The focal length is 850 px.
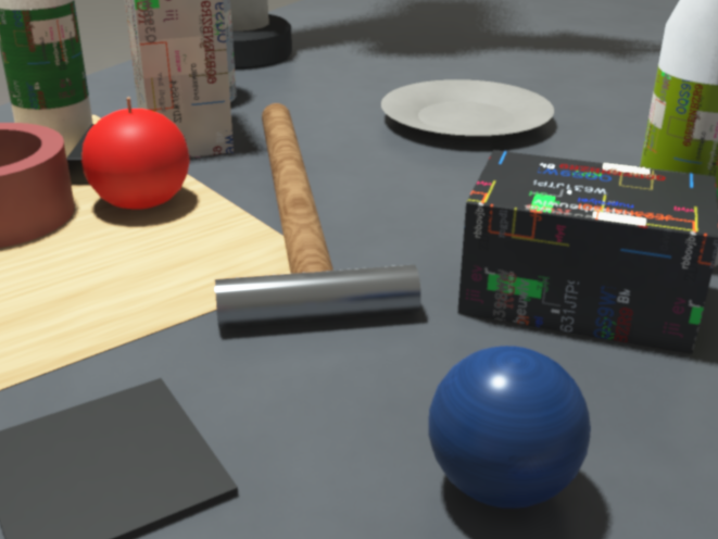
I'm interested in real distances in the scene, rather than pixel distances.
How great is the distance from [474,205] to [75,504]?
239 mm

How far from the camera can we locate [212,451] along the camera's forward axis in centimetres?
37.0

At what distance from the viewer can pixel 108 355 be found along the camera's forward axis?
0.440 m

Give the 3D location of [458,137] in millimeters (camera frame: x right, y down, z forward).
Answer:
(84, -110, 715)

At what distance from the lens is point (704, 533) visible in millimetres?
338

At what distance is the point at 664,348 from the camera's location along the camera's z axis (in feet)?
1.469

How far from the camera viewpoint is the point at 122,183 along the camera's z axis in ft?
1.821

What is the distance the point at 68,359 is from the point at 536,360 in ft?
0.793

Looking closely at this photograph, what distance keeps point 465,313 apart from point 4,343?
0.815ft

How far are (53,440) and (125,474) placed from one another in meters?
0.042

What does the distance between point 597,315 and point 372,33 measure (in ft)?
2.170

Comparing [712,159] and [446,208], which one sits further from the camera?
[446,208]

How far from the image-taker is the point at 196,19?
626mm

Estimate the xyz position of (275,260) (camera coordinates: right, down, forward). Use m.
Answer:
(-0.052, -0.006, 0.529)

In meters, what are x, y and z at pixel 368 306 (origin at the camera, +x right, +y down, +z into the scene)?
(0.005, 0.020, 0.461)

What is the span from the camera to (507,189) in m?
0.457

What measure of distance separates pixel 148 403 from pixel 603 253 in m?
0.236

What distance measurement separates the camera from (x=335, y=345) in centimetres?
45.0

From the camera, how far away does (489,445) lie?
1.033 feet
